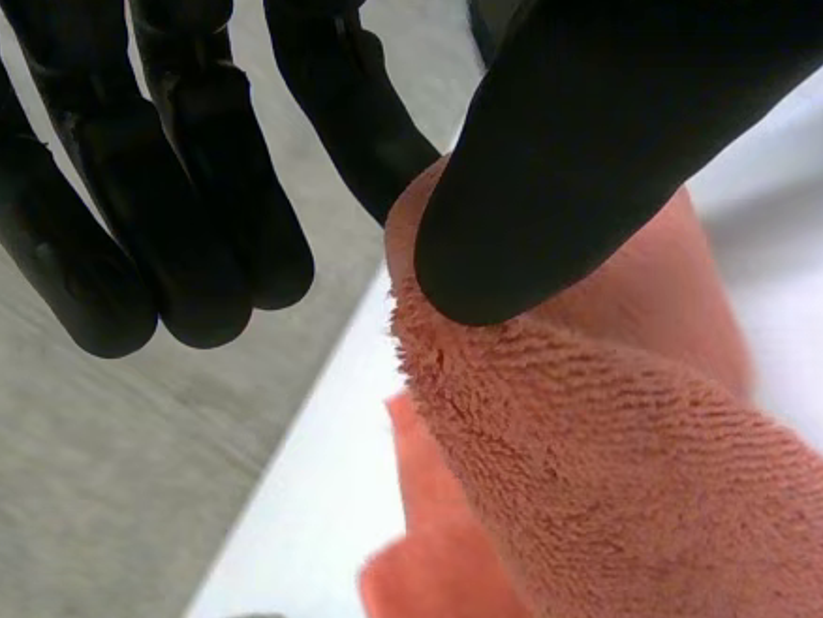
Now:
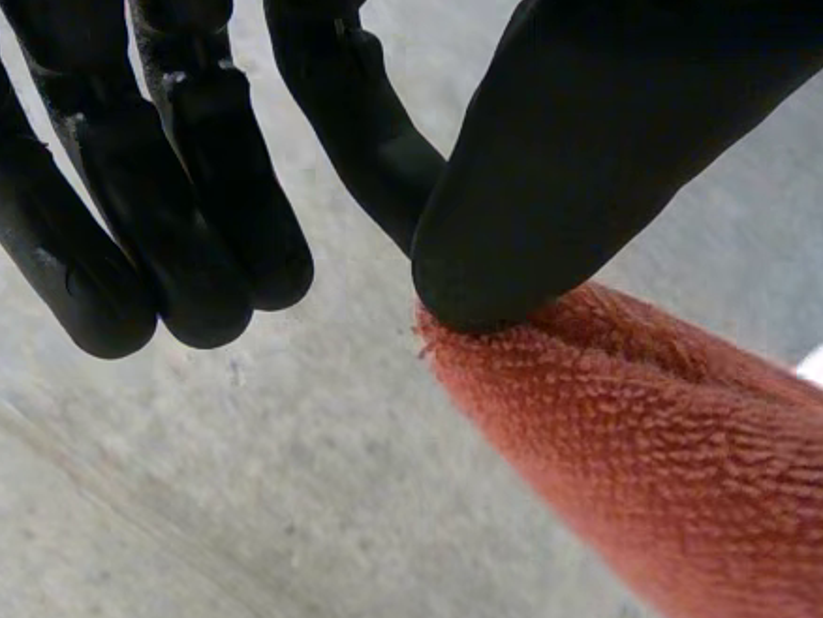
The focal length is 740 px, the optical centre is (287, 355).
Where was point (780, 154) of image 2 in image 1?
out of view
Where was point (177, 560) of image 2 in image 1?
out of view
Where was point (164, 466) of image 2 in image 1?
out of view
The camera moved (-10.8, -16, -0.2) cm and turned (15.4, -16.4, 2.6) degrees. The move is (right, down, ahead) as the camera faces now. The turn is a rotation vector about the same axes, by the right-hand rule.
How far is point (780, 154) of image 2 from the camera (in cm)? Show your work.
In image 1: out of view, so can't triangulate
Depth by eye ≈ 111.6 cm
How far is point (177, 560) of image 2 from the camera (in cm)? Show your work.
In image 1: out of view, so can't triangulate
Depth by eye ≈ 72.2 cm
